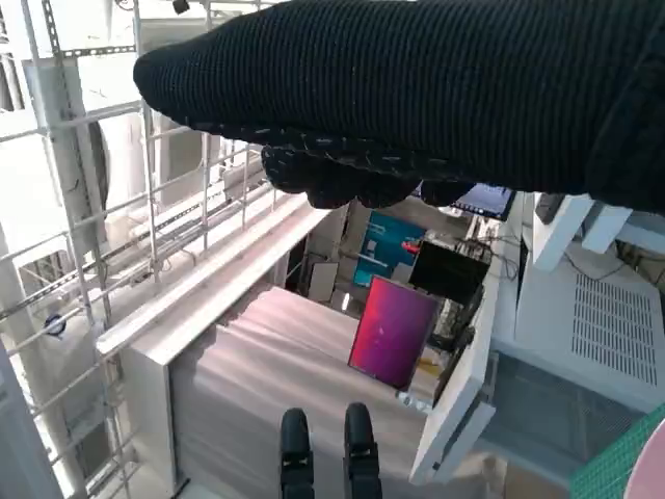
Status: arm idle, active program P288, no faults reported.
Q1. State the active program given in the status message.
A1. The active program is P288.

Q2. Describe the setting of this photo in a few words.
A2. A cluttered indoor workspace or lab

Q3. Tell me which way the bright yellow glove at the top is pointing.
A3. The glove is black, pointing left.

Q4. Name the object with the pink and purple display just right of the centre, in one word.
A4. Monitor

